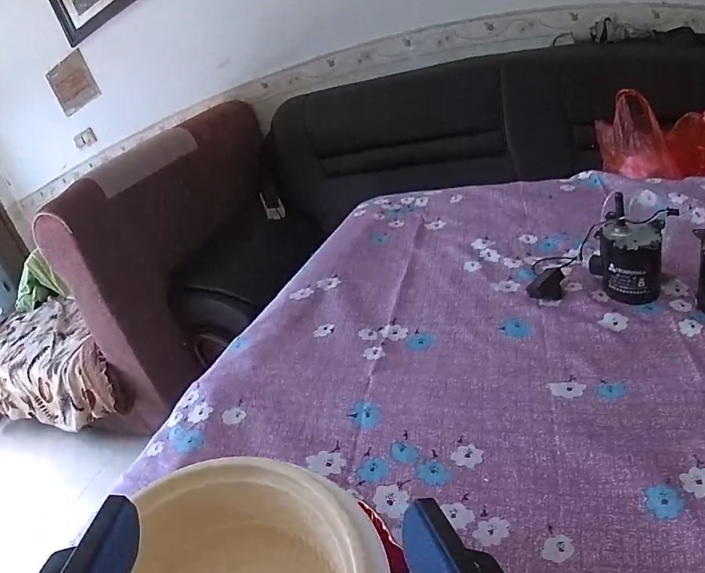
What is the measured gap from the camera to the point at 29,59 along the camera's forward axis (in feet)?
6.674

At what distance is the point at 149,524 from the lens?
0.635ft

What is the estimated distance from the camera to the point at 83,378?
4.785ft

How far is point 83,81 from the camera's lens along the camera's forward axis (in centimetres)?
205.0

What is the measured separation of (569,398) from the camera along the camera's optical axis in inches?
11.99

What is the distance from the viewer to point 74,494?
145.6cm

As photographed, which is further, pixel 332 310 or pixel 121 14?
pixel 121 14

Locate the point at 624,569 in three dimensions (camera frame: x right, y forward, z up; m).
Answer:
(0.152, 0.190, -0.135)

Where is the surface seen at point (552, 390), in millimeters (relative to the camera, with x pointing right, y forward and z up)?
(145, 316, -67)

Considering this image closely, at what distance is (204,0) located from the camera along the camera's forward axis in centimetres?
167.0

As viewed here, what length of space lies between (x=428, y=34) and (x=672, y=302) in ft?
4.834

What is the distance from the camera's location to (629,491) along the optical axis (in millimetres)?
230

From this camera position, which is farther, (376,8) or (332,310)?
(376,8)

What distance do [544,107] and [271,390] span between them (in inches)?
49.46

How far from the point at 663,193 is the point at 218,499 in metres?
0.589

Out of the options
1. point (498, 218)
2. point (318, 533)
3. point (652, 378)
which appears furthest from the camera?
point (498, 218)

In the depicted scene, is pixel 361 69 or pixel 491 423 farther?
pixel 361 69

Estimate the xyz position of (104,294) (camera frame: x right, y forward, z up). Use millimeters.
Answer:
(-684, 1214, -4)

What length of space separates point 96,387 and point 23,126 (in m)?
1.970

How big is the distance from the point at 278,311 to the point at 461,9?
1442 millimetres

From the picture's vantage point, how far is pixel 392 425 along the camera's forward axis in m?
0.331

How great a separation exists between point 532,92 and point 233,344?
48.38 inches

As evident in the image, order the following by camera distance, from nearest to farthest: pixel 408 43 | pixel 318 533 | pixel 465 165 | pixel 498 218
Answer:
1. pixel 318 533
2. pixel 498 218
3. pixel 465 165
4. pixel 408 43
